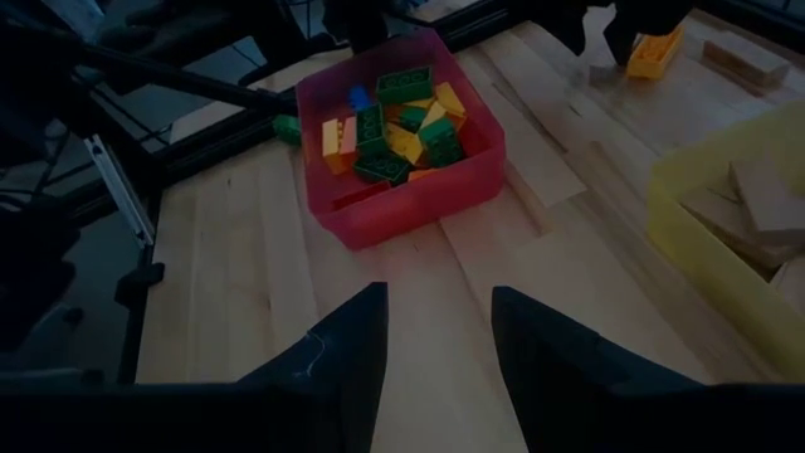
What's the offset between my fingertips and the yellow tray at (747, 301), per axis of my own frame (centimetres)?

Right by 19.6 cm, down by 7.2 cm and forward by 11.9 cm.

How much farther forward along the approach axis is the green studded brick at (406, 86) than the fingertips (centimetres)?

39.4 cm.

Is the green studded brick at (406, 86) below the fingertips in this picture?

No.

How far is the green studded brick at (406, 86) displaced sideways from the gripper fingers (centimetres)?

Left by 1.1 cm.

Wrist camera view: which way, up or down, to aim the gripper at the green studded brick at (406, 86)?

Up.

